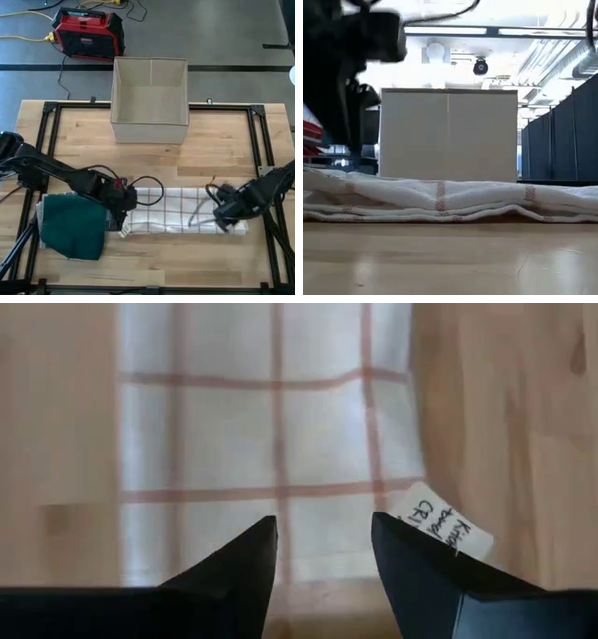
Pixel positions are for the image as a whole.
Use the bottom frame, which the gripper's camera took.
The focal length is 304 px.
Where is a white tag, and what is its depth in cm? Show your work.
Pixel: (439, 525)
Opposite edges: (402, 496), (493, 544)
Apparent size = sqrt((493 - 402)**2 + (544 - 496)**2) = 103 px
Actual size ~ 6.6 cm
Depth = focal length * actual size / apparent size = 304 * 6.6 / 103 = 19.5 cm
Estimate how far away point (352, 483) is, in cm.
18.0
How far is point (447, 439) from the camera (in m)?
0.19
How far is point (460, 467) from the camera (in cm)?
18.7
